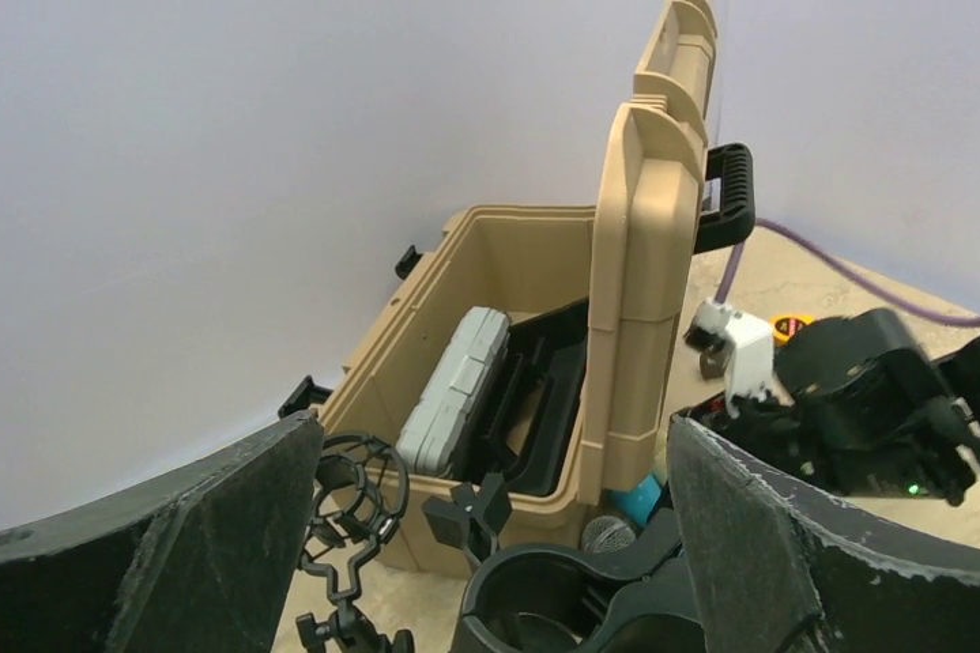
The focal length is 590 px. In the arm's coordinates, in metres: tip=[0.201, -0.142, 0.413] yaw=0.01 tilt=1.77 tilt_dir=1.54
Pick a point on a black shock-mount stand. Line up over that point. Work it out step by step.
Black shock-mount stand: pixel (358, 456)
Going straight down, the gripper lands at: (546, 631)
Error right in the picture ≈ -0.137 m
Error up in the picture ≈ 0.174 m
Picture right, in the arm's axes = (cos(yaw), sin(yaw)) = (cos(0.01), sin(0.01)) = (1.000, 0.010)
Picture up, in the arm's axes = (-sin(yaw), cos(yaw)) = (-0.010, 1.000)
Move = error right · picture right + error up · picture up = -0.137 · (1.000, 0.010) + 0.174 · (-0.010, 1.000) = (-0.139, 0.173) m
Target = tip + move = (0.201, -0.142) + (-0.139, 0.173) = (0.062, 0.031) m
Distance to move = √((-0.139)² + 0.173²) = 0.222 m
Lined up before moving (within 0.02 m)? 0.222 ≥ 0.02, so no
